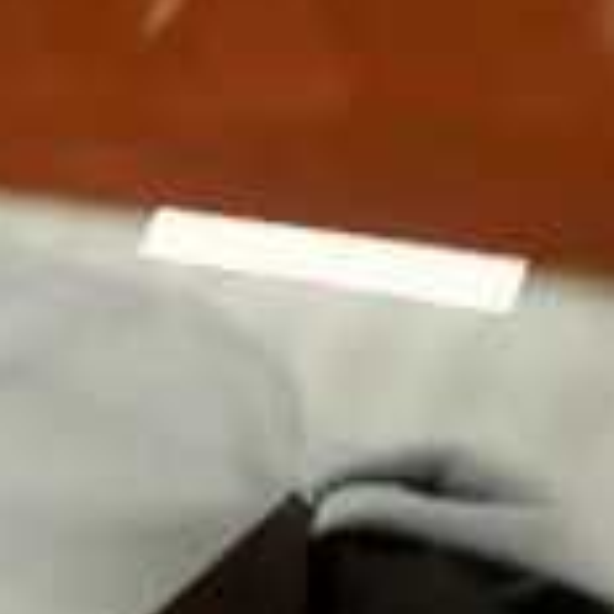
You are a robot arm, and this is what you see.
* **depth to the point at [584, 415]:** 69.7 cm
* **depth to the point at [283, 251]:** 85.9 cm
* **depth to the point at [330, 304]:** 81.6 cm
* **depth to the point at [299, 187]:** 89.2 cm
* **depth to the point at [378, 325]:** 79.0 cm
* **depth to the point at [590, 172]:** 79.0 cm
* **the point at [108, 262] camera depth:** 92.8 cm
